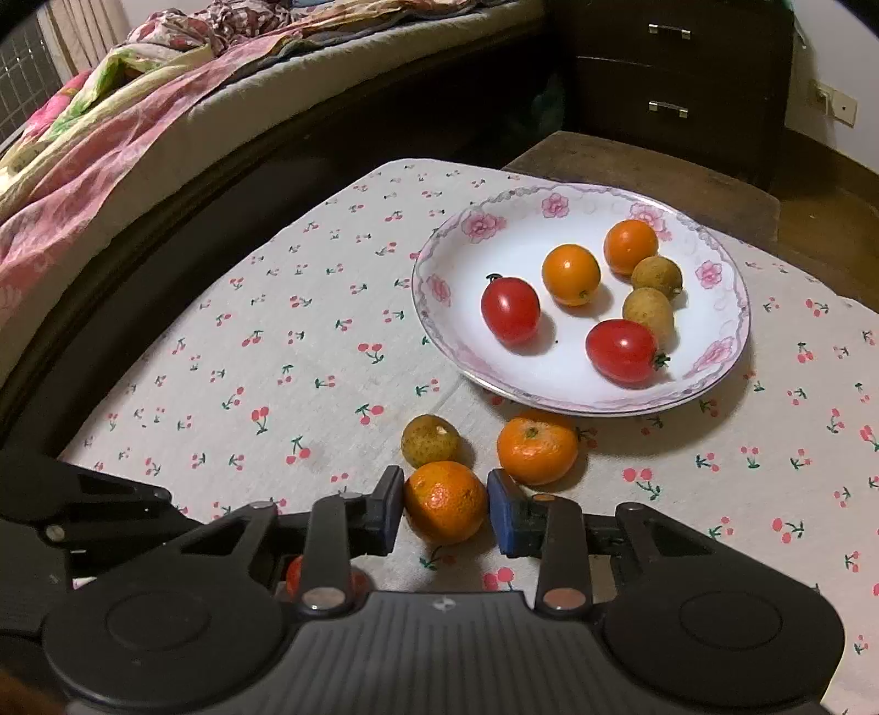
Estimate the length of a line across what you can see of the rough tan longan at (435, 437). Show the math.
Actual span: about 2.5 cm
Opposite edges: (401, 445), (458, 433)
Span in pixels = sqrt((458 - 401)^2 + (445 - 433)^2) = 58 px
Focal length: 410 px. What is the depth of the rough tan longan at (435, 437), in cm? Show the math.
Distance from the camera = focal length * actual span / span in pixels = 410 * 2.5 / 58 = 17.7 cm
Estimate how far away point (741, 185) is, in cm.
30.5
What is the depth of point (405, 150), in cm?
50.0
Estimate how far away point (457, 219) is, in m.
0.24
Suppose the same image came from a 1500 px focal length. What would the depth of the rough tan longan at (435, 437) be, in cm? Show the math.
Distance from the camera = focal length * actual span / span in pixels = 1500 * 2.5 / 58 = 64.7 cm
